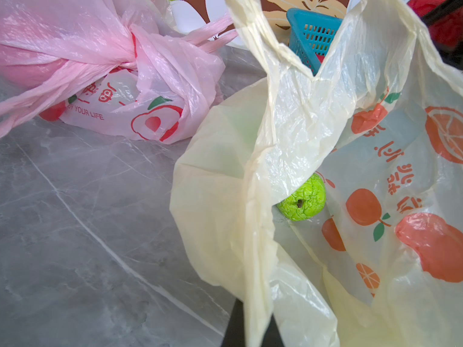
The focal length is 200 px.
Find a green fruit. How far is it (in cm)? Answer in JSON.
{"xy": [304, 202], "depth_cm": 23.3}
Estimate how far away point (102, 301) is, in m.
0.188
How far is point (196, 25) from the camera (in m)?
0.436
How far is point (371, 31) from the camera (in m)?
0.127
